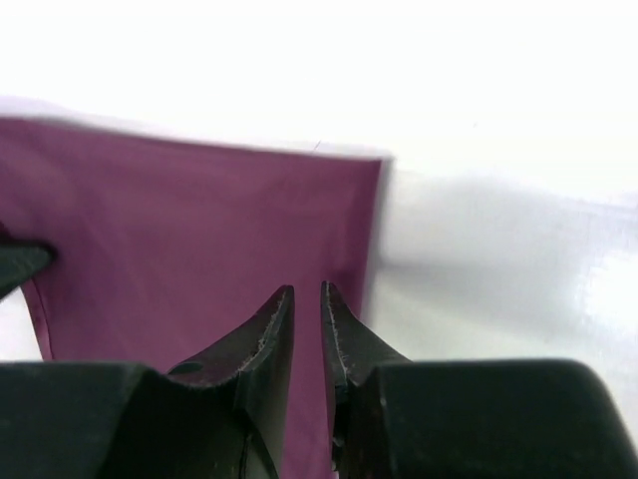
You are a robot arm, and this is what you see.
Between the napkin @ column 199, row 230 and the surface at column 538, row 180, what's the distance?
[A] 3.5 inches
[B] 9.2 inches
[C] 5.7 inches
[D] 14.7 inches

C

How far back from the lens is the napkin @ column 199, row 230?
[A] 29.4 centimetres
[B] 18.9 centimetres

B

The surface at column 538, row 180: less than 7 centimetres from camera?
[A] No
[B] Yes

A

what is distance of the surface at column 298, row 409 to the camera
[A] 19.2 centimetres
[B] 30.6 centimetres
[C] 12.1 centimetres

A

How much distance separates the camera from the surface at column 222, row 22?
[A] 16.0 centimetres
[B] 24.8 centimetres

A

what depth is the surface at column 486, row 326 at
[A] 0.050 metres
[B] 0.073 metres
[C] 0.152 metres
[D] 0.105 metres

C

